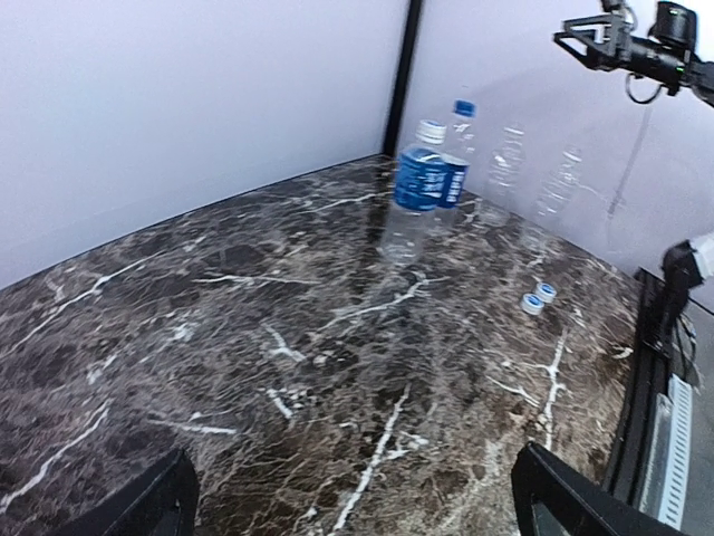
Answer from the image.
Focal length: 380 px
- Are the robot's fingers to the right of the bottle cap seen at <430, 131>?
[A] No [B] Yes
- A
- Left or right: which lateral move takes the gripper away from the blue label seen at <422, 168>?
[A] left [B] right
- A
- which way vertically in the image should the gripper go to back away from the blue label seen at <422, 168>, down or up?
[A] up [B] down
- B
